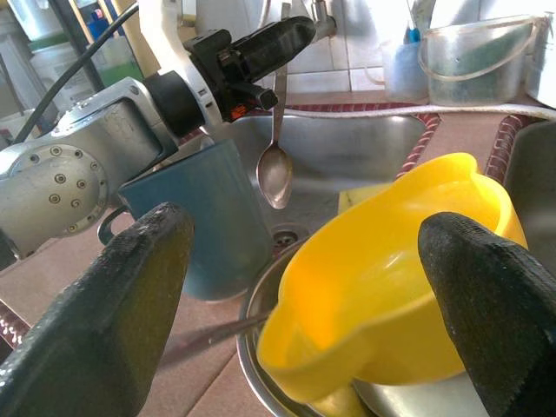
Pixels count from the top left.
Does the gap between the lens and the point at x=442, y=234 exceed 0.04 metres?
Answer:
Yes
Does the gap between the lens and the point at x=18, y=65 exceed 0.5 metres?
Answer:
Yes
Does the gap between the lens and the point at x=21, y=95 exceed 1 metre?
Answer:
No
